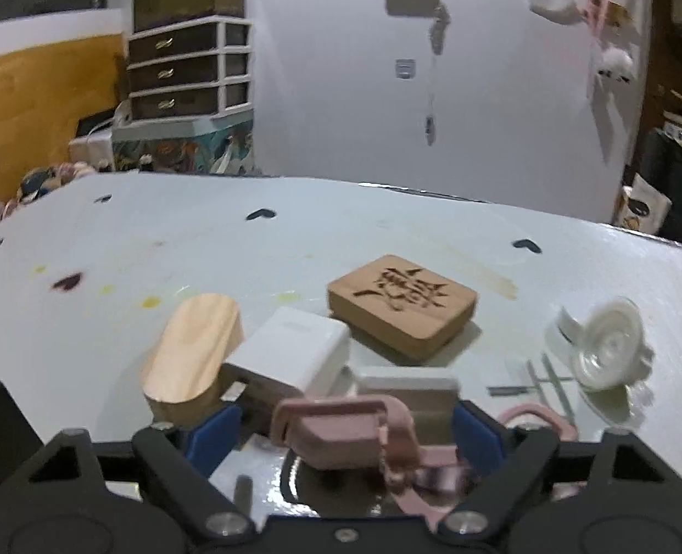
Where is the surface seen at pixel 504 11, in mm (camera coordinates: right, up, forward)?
(422, 709, 852)

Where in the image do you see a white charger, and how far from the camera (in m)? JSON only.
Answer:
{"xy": [295, 353], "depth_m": 0.186}

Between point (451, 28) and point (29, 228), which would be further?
point (451, 28)

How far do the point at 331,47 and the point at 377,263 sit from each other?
101.3 cm

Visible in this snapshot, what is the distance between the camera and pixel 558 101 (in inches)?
36.40

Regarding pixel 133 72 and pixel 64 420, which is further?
pixel 133 72

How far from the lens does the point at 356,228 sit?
37.2 centimetres

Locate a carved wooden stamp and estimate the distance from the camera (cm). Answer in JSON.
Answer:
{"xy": [402, 303], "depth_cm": 23.4}

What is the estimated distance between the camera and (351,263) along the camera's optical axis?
1.035ft

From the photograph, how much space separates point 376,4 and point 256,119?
0.514 meters

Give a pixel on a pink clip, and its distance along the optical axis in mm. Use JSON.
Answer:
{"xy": [341, 432], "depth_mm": 130}

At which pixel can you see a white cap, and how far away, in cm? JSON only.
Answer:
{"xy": [608, 345], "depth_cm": 19.5}

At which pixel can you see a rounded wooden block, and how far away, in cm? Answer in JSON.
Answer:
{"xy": [193, 350], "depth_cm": 19.1}

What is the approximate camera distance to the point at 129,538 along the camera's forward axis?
45mm

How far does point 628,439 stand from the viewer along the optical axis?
0.070m

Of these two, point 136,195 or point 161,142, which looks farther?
point 161,142

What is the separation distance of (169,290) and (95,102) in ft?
4.220

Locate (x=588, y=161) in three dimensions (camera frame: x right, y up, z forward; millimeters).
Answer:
(691, 336, 969)

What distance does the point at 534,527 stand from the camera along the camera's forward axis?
1.90 inches

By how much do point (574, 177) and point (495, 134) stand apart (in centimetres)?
26.0

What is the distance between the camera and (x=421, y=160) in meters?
1.127

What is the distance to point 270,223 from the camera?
381 millimetres
